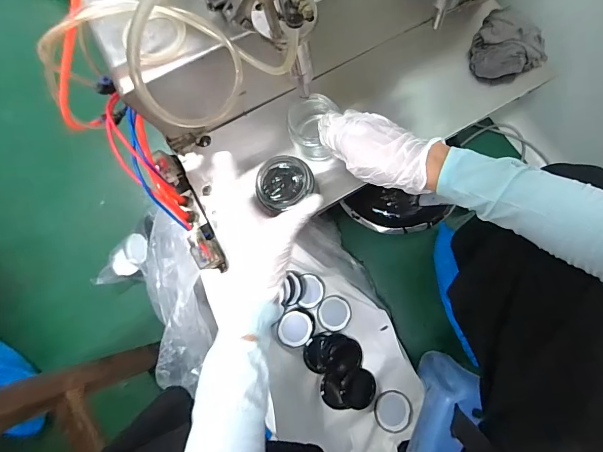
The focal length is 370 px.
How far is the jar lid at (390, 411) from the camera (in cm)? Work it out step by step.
Edge pixels: (393, 390), (393, 433)
Real size ~ 8.0 cm
Apparent size = 433 - 390 = 43 px
Distance from the camera = focal length * real size / apparent size = 370 * 8.0 / 43 = 68.8 cm
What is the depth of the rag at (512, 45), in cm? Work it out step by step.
Edge pixels: (467, 55), (546, 55)
Real size ~ 11.1 cm
Apparent size = 546 - 467 = 79 px
Distance from the camera = focal length * real size / apparent size = 370 * 11.1 / 79 = 52.0 cm
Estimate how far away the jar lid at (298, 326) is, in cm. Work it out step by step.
Edge pixels: (295, 308), (295, 348)
Real size ~ 7.7 cm
Apparent size = 348 - 308 = 40 px
Distance from the camera = focal length * real size / apparent size = 370 * 7.7 / 40 = 71.2 cm
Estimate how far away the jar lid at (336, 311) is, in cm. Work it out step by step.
Edge pixels: (334, 295), (334, 332)
Real size ~ 7.2 cm
Apparent size = 332 - 295 = 37 px
Distance from the camera = focal length * real size / apparent size = 370 * 7.2 / 37 = 72.0 cm
